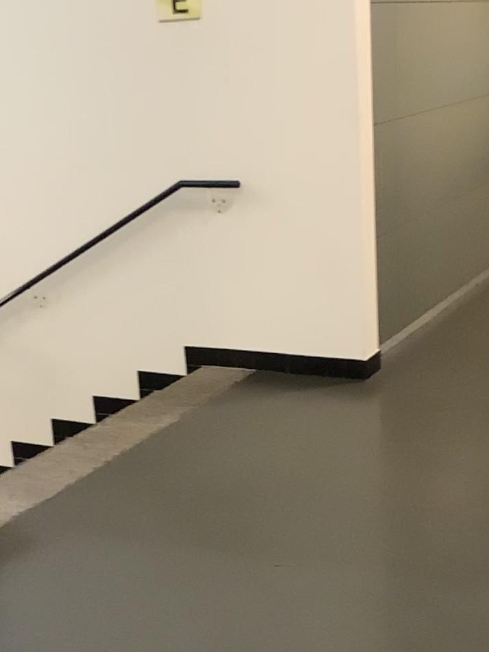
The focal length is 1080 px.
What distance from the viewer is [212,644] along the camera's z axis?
2754 millimetres

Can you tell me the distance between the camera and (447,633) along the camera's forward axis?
8.99 ft

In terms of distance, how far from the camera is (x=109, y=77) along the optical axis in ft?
16.7

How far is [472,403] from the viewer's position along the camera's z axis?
445 centimetres

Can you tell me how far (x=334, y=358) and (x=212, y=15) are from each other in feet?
5.22

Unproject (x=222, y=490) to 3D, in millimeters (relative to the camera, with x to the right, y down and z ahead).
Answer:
(-77, 575, 3753)

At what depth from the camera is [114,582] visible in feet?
10.2

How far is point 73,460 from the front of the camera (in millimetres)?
4141

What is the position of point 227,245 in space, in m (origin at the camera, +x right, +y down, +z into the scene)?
(-0.08, -0.37, 5.04)

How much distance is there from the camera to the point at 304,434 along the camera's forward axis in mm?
4249

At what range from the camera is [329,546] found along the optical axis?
10.7 feet

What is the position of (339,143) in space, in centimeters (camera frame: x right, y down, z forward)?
(41, -78, 473)

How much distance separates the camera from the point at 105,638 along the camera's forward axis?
9.21ft
